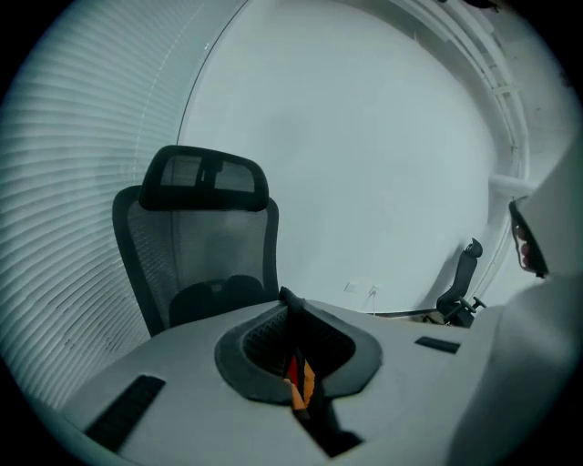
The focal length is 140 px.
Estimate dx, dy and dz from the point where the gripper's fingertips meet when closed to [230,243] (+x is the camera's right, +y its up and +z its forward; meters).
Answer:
(-0.209, 0.017, 0.310)

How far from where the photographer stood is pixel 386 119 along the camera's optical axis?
571mm

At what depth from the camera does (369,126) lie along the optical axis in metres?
0.590

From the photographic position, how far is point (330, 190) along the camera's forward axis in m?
0.726

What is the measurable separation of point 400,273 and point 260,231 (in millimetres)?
1189

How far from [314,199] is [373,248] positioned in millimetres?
542

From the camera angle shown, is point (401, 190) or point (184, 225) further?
point (401, 190)

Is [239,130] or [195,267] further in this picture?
[239,130]

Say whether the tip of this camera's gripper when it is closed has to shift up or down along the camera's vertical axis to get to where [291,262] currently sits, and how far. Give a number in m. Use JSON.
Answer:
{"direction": "down", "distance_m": 0.144}

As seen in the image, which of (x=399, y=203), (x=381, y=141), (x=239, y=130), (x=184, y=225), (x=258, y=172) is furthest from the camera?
(x=399, y=203)

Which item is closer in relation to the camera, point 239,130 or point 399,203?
point 239,130

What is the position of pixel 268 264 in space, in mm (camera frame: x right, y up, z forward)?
(-91, -123, 508)

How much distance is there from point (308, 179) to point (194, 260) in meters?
0.626

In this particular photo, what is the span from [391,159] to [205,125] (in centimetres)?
97.0

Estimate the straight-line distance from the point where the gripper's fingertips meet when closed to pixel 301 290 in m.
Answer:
0.936

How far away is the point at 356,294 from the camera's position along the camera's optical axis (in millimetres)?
1014

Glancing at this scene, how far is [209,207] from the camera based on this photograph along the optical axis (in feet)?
1.237

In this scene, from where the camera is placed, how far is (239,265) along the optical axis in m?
0.432

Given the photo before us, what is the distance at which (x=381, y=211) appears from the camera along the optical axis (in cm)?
77.5

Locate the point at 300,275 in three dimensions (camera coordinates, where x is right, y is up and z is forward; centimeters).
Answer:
(5.4, -29.6, 91.3)

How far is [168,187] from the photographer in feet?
0.856

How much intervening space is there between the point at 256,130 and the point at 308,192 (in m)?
0.409

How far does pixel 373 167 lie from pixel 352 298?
998 millimetres

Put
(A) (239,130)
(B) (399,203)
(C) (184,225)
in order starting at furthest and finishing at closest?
(B) (399,203) → (A) (239,130) → (C) (184,225)

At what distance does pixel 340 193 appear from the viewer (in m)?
0.732

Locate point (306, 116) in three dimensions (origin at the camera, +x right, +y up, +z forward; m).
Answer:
(0.072, 0.587, 0.569)

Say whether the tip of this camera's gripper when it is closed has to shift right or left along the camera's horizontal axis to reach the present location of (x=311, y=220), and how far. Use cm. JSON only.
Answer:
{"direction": "right", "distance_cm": 10.6}
